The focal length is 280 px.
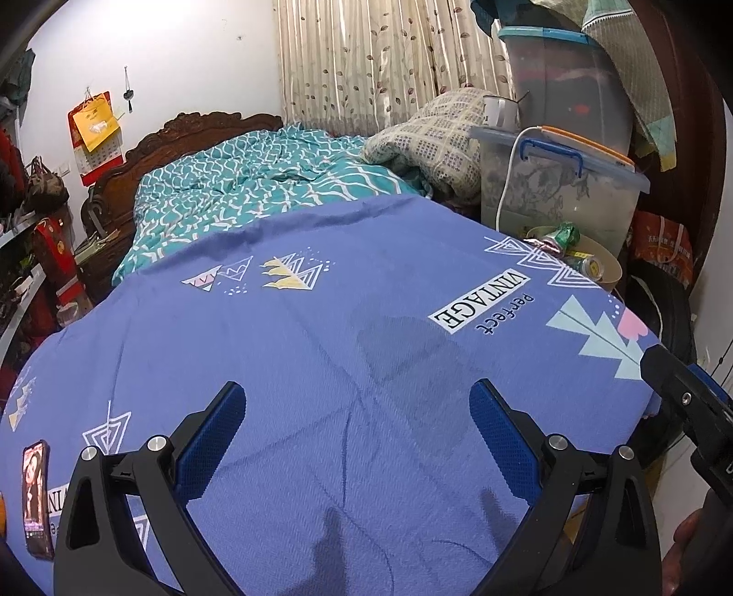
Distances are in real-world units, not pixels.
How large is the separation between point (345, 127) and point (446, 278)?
1.789 m

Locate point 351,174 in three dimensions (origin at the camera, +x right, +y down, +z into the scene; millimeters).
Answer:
(-26, -412, 802)

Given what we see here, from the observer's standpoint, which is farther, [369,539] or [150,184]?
[150,184]

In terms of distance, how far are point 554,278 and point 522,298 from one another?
0.088 m

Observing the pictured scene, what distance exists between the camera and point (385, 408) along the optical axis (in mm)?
218

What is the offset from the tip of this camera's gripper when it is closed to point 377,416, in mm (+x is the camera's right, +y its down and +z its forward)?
(15, 51, 82)

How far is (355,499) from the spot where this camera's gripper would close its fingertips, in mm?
99

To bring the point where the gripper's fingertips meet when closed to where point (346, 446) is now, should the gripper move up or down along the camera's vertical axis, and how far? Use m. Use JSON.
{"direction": "down", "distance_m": 0.068}

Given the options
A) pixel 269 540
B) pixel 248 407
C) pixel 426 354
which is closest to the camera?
pixel 269 540

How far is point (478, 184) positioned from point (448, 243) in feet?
1.253

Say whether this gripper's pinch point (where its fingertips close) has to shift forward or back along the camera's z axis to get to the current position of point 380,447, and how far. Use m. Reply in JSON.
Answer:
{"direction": "forward", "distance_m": 0.060}

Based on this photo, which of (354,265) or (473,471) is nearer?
(473,471)

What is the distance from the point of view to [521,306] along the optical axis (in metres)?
0.298

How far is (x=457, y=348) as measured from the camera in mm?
261

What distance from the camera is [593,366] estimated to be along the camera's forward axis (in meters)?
0.213

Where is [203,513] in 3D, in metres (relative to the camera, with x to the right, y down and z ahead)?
(-0.118, 0.154, 0.146)

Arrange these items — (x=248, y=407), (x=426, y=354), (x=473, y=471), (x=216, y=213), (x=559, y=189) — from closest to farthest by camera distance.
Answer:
(x=473, y=471) < (x=248, y=407) < (x=426, y=354) < (x=559, y=189) < (x=216, y=213)

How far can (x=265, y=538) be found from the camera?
0.447 ft

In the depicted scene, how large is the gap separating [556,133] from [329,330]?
0.597 meters

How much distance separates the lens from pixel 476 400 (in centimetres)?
10.4

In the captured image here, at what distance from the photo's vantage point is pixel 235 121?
1.745m

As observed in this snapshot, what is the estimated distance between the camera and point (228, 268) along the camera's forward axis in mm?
462

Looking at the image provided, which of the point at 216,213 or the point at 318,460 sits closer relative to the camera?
the point at 318,460

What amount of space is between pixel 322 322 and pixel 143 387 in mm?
231

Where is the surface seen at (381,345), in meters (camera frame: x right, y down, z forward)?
(0.021, 0.036, 0.275)

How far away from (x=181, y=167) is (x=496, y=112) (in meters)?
1.922

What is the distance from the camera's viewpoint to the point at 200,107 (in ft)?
4.999
